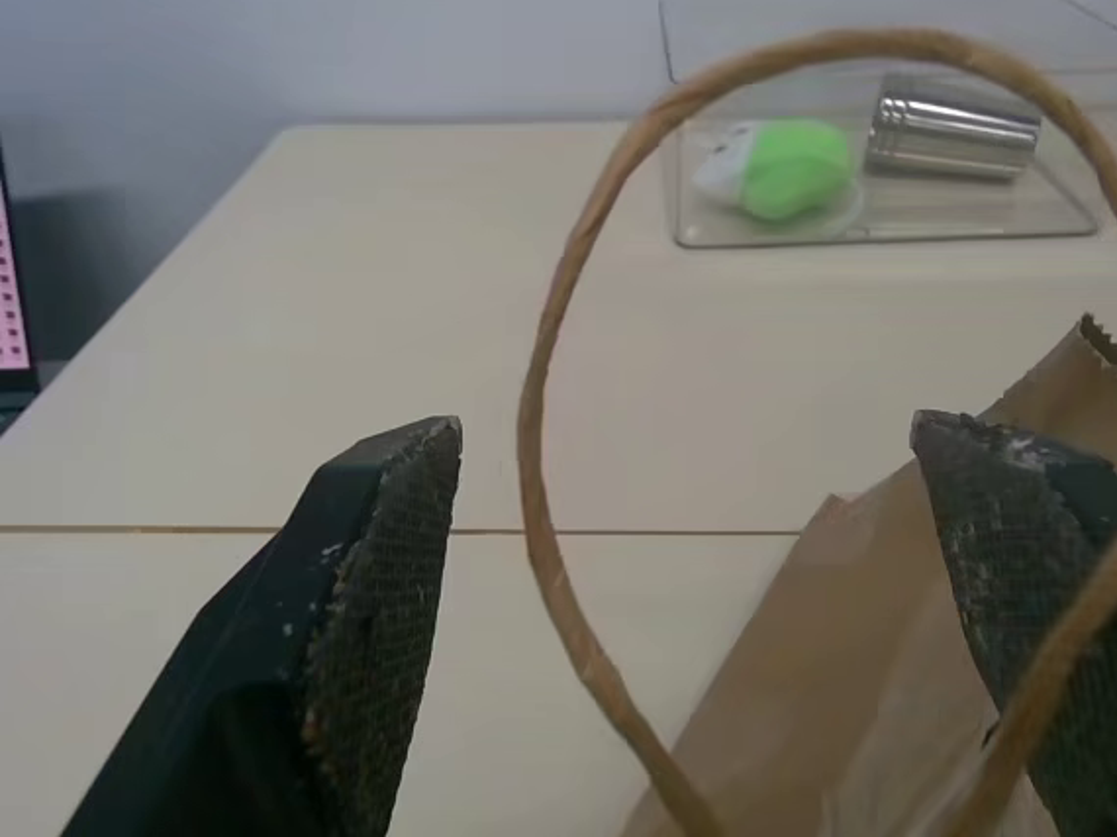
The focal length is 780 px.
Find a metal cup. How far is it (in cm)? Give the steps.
Pixel: (943, 130)
Edge pixels: (872, 120), (1033, 152)
Apparent size = √((1033 - 872)² + (152 - 120)²) = 164 px
Real size ≈ 9.9 cm
Depth = focal length · real size / apparent size = 780 · 9.9 / 164 = 47.1 cm
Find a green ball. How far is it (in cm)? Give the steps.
Pixel: (798, 169)
Edge pixels: (745, 170), (851, 170)
Apparent size = 851 - 745 = 106 px
Real size ≈ 6.0 cm
Depth = focal length · real size / apparent size = 780 · 6.0 / 106 = 44.2 cm
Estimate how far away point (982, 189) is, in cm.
46.5
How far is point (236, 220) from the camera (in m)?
0.492
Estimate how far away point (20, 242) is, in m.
0.689
